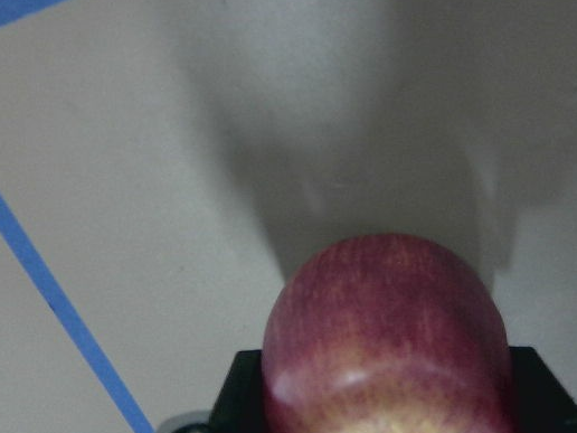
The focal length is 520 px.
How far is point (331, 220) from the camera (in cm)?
16.2
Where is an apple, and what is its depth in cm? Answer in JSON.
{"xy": [386, 348], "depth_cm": 12.0}
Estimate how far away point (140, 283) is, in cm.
18.0
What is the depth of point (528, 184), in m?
0.15
